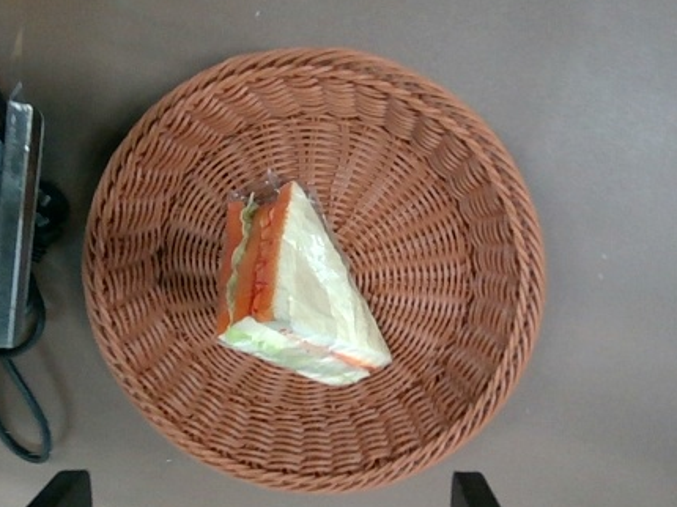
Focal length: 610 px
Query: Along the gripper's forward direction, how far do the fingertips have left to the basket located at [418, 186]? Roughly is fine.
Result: 25 cm.
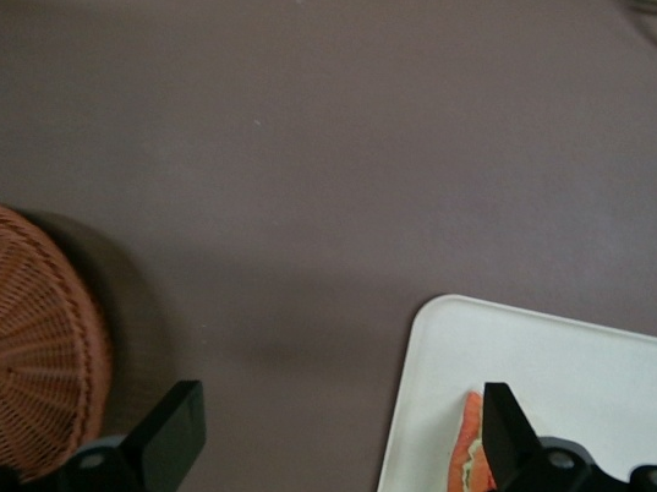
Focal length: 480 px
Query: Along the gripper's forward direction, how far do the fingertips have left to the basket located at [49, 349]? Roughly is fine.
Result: 23 cm.
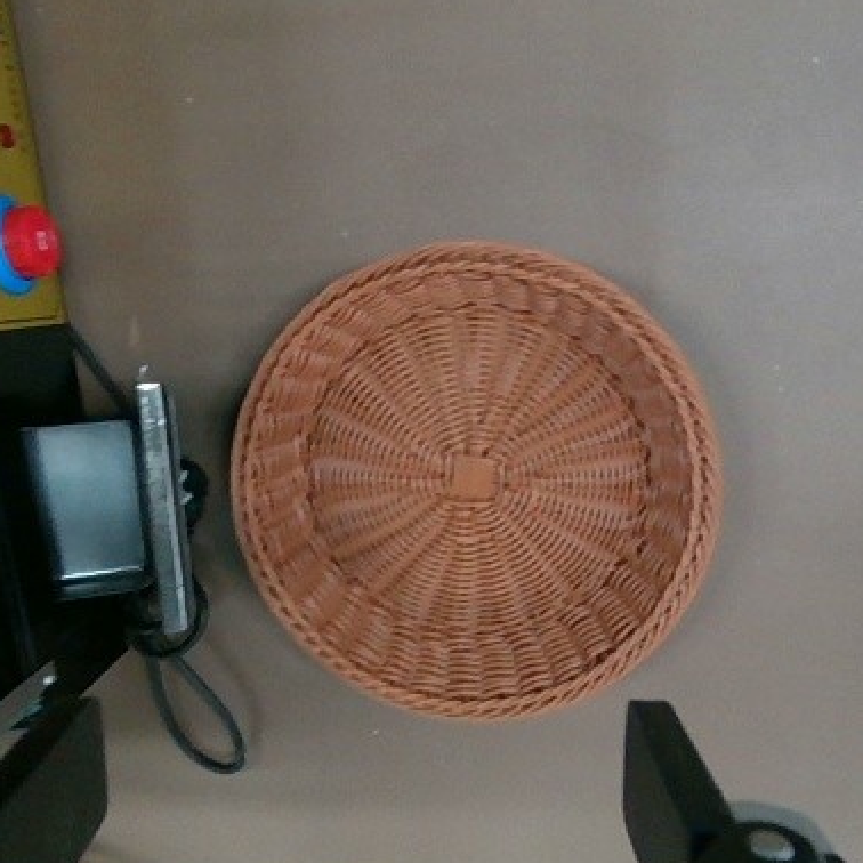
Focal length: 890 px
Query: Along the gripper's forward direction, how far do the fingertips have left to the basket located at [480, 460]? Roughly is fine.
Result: 40 cm.
